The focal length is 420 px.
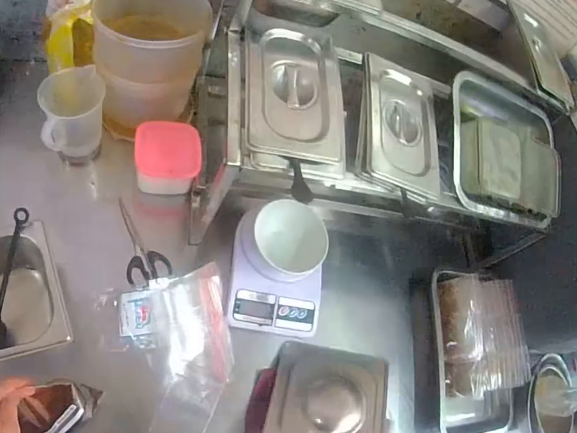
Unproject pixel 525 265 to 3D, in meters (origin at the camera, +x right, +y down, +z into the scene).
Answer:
(0.474, 0.076, 0.716)

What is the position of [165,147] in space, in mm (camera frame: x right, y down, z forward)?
(-173, -102, 576)

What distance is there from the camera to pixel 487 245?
28.52 inches

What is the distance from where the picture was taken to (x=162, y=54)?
1.897 feet

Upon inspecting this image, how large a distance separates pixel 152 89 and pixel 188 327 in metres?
0.356

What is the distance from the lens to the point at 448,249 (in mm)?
728

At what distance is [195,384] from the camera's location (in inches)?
20.47

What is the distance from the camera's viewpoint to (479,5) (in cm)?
58.9

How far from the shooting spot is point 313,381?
0.543 metres

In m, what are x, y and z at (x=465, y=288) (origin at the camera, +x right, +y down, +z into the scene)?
(0.328, 0.117, 0.699)

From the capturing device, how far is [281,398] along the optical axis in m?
0.517

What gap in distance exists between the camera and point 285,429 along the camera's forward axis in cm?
48.6

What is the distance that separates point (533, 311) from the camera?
697 millimetres
